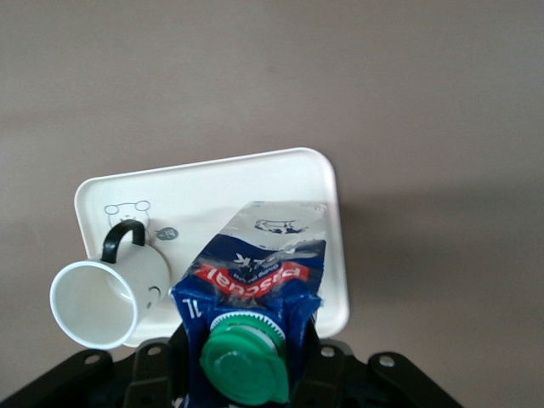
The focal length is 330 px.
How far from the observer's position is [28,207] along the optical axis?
0.405 meters

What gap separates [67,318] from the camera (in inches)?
13.23

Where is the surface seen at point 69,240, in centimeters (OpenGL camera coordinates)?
(-25.5, -4.4, -40.6)

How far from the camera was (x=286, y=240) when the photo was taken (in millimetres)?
197

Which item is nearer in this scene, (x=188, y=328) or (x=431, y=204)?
(x=188, y=328)

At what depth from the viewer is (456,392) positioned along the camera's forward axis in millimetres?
383

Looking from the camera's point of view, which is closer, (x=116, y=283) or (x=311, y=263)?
(x=311, y=263)

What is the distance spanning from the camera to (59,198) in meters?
0.397

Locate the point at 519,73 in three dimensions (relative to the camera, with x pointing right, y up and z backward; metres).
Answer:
(0.236, 0.127, -0.313)

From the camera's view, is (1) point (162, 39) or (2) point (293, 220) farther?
(1) point (162, 39)

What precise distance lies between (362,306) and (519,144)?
0.766 feet

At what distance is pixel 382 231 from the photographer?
35.8 centimetres

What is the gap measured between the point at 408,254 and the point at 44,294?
0.456 metres

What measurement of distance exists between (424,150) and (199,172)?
0.790 ft

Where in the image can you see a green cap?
(245, 363)

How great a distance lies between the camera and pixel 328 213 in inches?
13.88

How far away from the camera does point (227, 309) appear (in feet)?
0.401

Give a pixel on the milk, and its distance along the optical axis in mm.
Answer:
[255,298], 130 mm

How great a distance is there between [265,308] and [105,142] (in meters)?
0.337
